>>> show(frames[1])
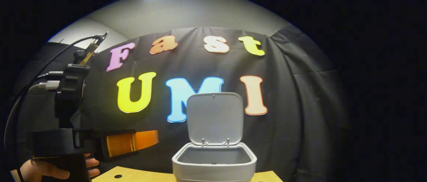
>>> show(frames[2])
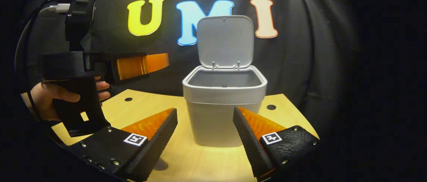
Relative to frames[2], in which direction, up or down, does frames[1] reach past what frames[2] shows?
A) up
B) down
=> A)
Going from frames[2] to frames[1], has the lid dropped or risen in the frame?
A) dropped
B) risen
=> A)
